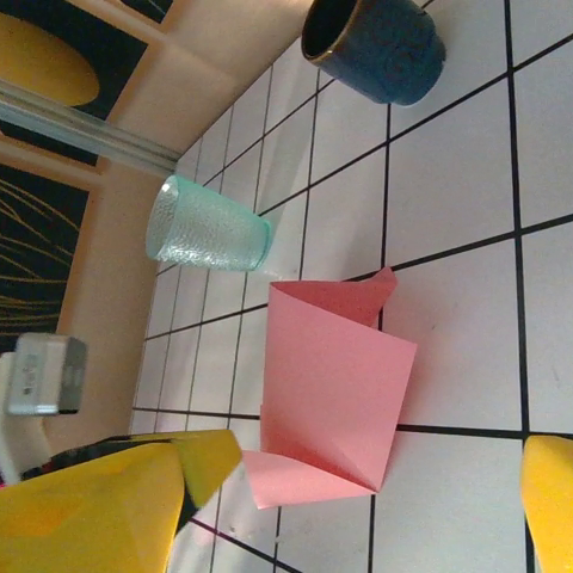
Point to the dark cup, then give the depth in mm. Answer: (374, 42), 280 mm
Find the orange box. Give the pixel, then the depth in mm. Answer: This photo doesn't show any orange box.
